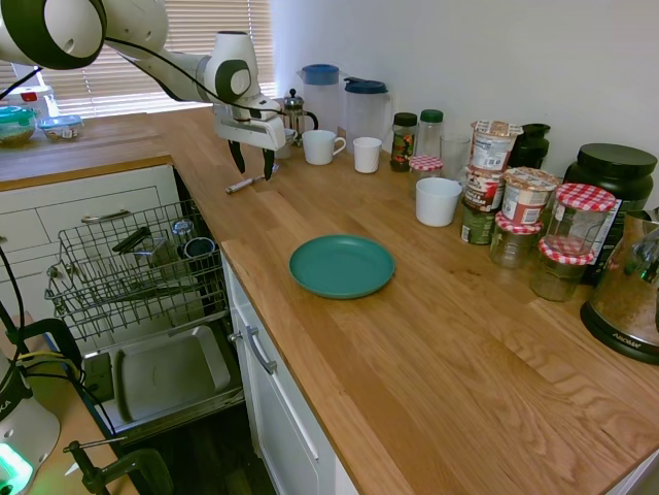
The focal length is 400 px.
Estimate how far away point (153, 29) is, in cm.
60.0
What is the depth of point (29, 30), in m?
0.417
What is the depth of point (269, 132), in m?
0.930
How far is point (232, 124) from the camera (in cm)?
98.7
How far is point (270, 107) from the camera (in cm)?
91.5
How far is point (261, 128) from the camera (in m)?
0.945
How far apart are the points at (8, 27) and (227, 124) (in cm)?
58.7
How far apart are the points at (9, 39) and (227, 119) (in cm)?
56.9
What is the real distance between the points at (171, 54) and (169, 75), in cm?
4.4
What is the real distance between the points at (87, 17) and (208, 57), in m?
0.375
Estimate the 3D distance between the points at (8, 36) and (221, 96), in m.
0.408
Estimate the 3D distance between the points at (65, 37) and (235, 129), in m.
0.557
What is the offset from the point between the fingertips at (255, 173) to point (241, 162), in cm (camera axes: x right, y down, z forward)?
-3.8, -3.0, -0.5
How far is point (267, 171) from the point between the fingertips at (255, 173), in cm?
5.7
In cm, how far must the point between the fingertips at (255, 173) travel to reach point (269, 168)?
6.1
